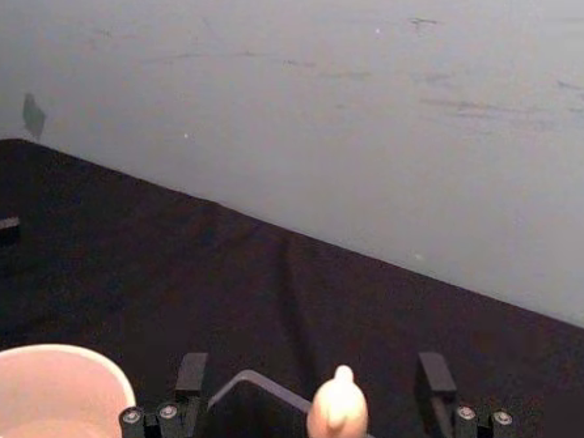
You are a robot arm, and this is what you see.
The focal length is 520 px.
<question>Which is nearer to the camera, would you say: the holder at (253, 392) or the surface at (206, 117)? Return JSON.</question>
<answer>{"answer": "holder at (253, 392)"}</answer>
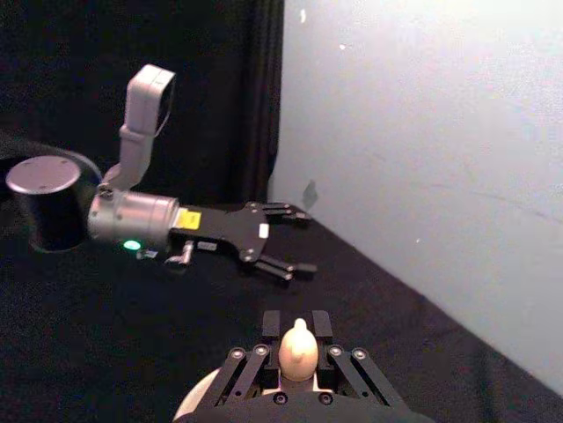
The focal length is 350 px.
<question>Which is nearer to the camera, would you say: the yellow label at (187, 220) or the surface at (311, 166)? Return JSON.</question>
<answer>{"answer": "yellow label at (187, 220)"}</answer>
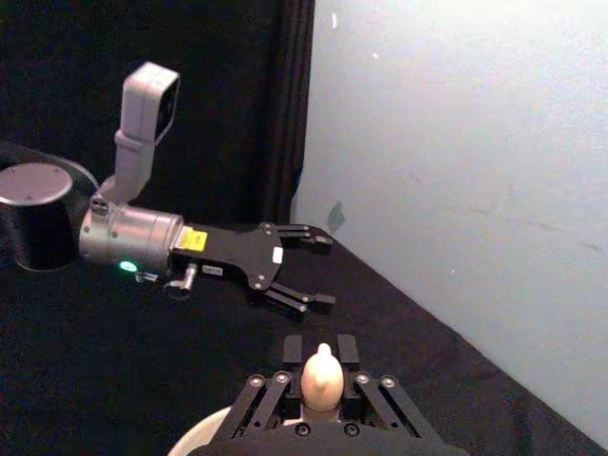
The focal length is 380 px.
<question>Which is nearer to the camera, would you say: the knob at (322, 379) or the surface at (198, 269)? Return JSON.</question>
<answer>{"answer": "knob at (322, 379)"}</answer>
